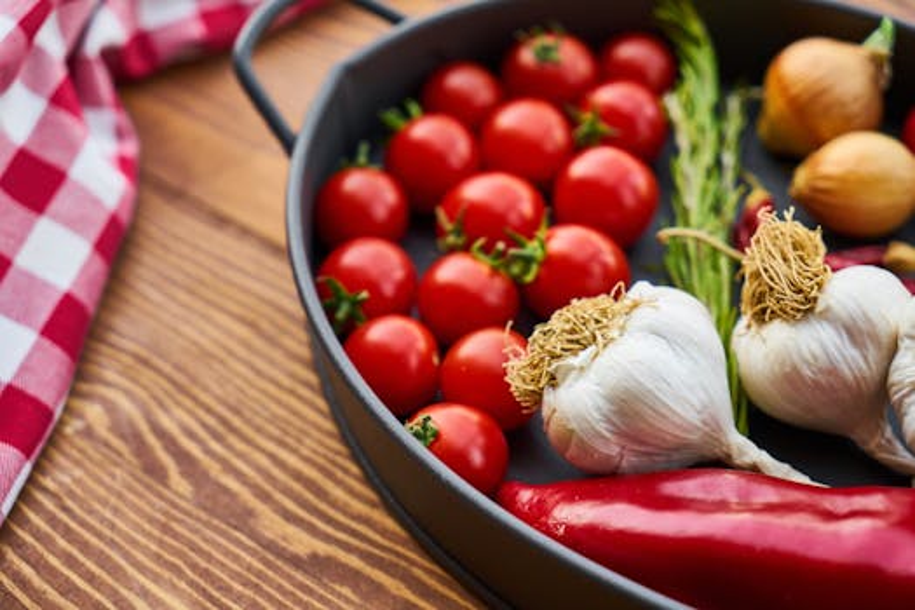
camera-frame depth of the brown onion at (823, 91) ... 0.459 m
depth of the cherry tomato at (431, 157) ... 0.477 m
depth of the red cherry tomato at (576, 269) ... 0.436 m
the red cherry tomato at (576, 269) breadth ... 0.030 m
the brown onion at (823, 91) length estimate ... 0.049 m
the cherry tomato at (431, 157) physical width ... 0.028 m
